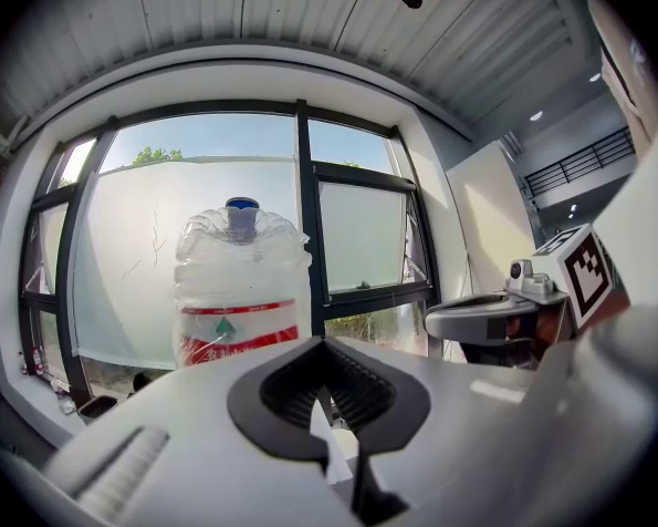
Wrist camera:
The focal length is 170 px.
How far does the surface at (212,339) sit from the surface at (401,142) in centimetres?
186.8 centimeters
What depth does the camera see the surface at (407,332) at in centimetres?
118.2 centimeters
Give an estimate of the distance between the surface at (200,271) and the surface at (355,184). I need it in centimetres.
112.1 centimeters
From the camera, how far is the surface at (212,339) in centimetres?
18.2 centimeters
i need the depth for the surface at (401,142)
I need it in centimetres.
129.2 centimeters
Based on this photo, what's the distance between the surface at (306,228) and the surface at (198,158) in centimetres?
86.8 centimeters
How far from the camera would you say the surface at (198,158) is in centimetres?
78.9 centimeters
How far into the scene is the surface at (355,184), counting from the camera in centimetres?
109.2 centimeters
